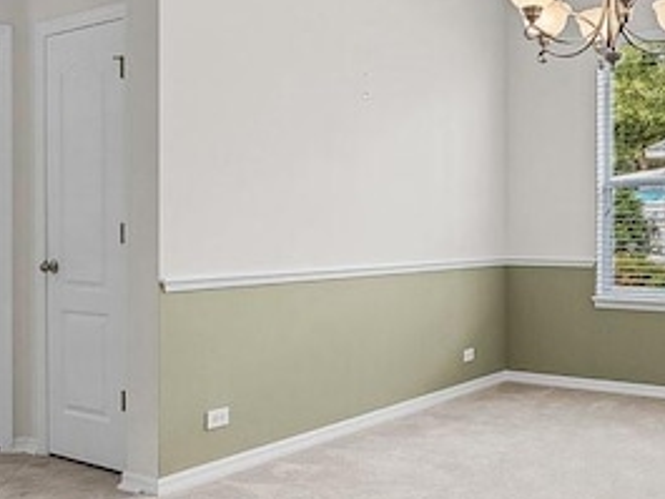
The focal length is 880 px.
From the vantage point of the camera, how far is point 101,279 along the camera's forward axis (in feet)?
14.6

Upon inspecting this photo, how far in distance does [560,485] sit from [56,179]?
2.87 m

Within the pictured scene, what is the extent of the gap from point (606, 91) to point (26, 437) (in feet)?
13.3

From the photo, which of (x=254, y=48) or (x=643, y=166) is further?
(x=643, y=166)

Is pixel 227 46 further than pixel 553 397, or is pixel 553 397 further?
pixel 553 397

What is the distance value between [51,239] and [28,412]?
92 centimetres

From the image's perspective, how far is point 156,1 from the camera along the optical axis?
3.85 m

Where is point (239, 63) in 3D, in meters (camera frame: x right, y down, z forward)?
(-0.42, -0.87, 4.23)

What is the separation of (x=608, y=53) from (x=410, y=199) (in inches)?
87.7

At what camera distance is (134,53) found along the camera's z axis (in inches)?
156

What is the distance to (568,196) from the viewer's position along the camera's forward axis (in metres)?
5.96

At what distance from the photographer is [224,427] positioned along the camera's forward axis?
4212 millimetres

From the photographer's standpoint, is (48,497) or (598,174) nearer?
(48,497)

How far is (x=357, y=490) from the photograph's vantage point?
12.7 feet

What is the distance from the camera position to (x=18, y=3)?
4831 mm

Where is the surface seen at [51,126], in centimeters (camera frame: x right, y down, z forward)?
(-138, -62, 469)

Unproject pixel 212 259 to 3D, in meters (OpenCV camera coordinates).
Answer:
(-0.53, 0.04, 4.13)

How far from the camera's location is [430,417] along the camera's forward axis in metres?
5.23

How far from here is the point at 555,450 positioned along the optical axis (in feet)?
14.3

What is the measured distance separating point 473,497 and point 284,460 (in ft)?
3.56

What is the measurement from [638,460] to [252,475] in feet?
6.00
